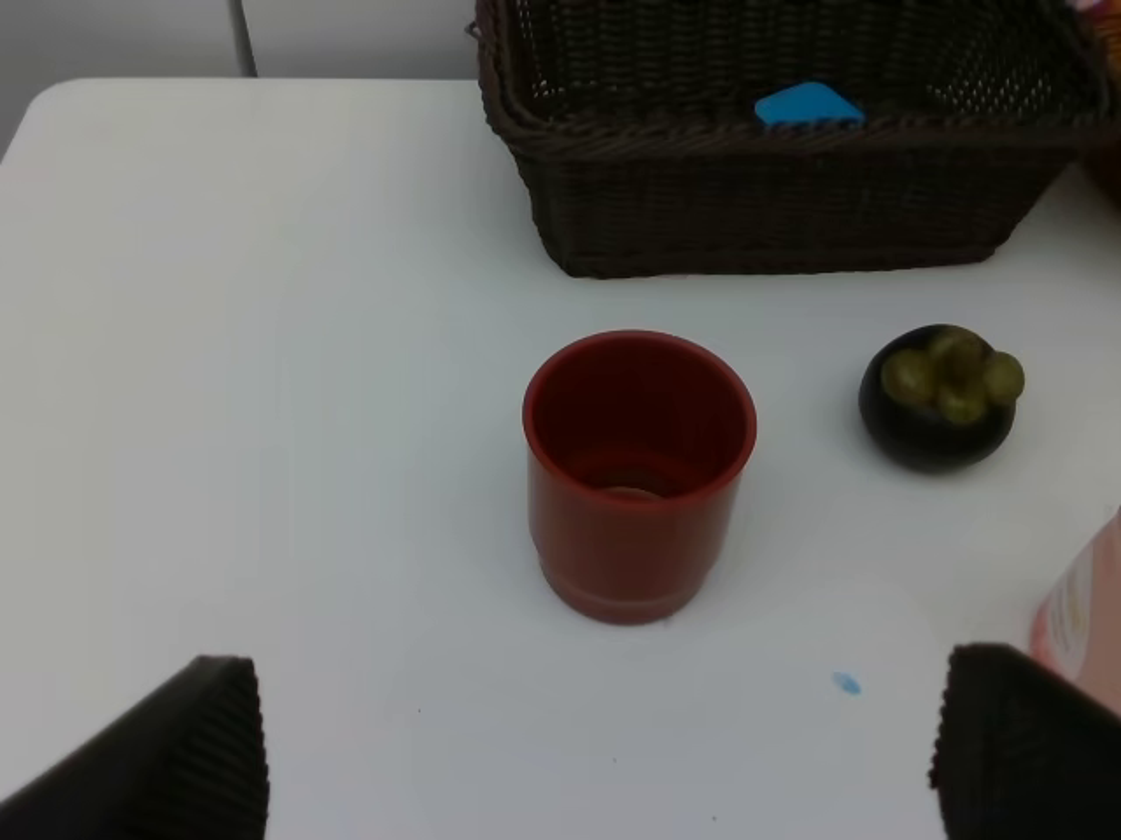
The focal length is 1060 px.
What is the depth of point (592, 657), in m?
0.402
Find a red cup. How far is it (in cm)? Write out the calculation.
Position in the image: (636, 419)
Edge pixels: (633, 332), (652, 620)
Size in pixels = √((652 - 633)² + (620 - 332)²) = 289 px
Physical size ≈ 11.0 cm
Distance = focal length · physical size / size in pixels = 1060 · 11.0 / 289 = 40.3 cm
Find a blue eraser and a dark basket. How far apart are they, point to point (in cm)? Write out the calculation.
Blue eraser: at (811, 100), depth ≈ 58.7 cm
Dark basket: at (620, 100), depth ≈ 62.2 cm
Gap across the image ≈ 10.3 cm
Depth gap = 62.2 - 58.7 = 3.5 cm
Total distance = √(gap across the image² + depth gap²) = √(10.3² + 3.5²) = 10.9 cm
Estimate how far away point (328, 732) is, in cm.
38.1
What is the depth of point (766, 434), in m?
0.473
